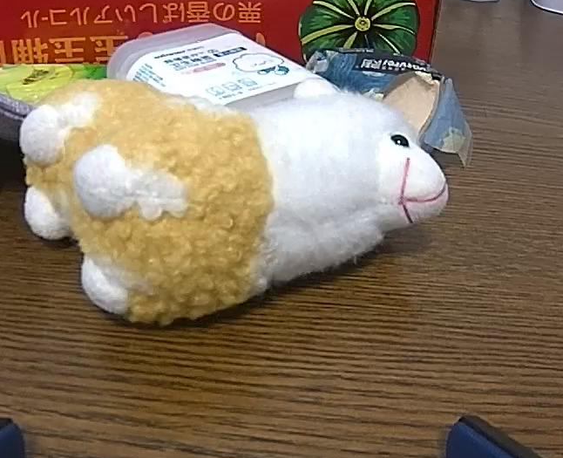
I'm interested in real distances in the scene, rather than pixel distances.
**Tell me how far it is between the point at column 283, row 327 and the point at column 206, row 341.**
2.3 centimetres

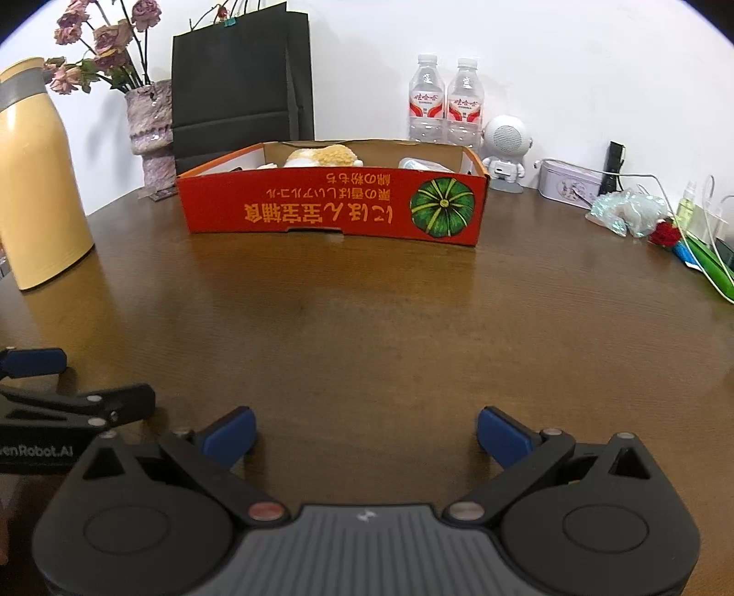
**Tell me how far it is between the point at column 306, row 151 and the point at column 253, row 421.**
40.7 centimetres

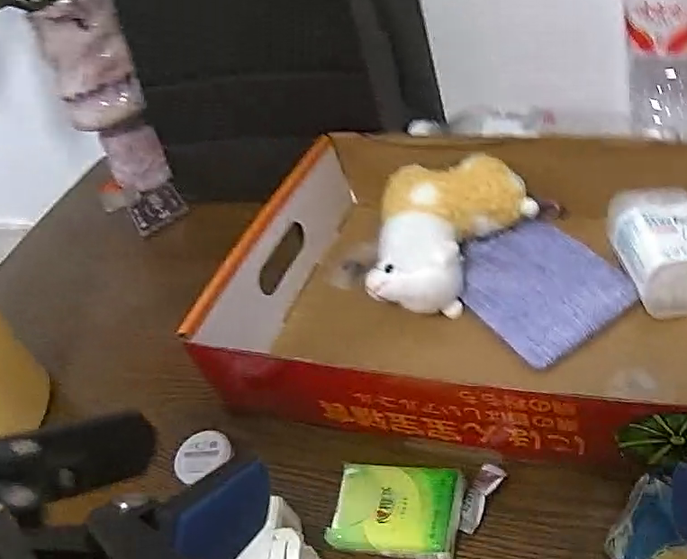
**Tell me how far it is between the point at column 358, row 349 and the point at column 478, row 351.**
8.0 centimetres

